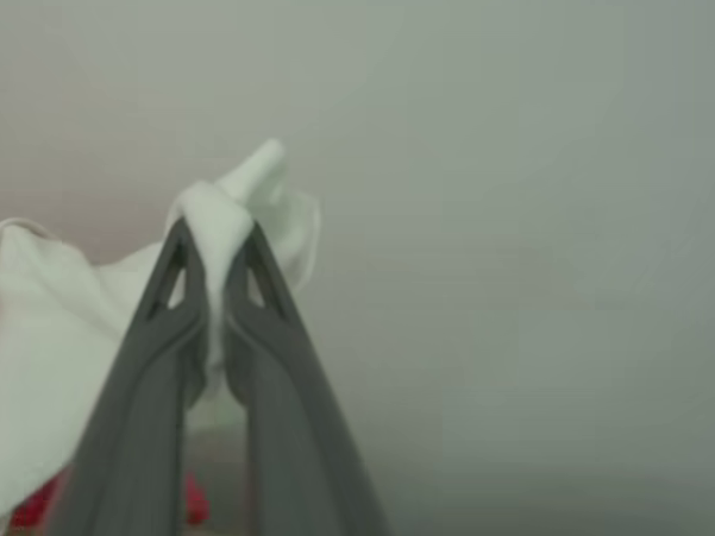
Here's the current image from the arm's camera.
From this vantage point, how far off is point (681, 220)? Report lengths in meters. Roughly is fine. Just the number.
0.32
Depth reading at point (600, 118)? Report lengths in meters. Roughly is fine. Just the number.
0.28
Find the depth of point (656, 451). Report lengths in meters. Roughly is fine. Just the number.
0.44
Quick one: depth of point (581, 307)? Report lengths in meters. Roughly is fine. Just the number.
0.35
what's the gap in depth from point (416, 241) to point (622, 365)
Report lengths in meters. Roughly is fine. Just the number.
0.07
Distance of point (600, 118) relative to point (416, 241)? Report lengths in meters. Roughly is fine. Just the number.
0.10
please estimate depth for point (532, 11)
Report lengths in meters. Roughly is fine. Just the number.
0.24
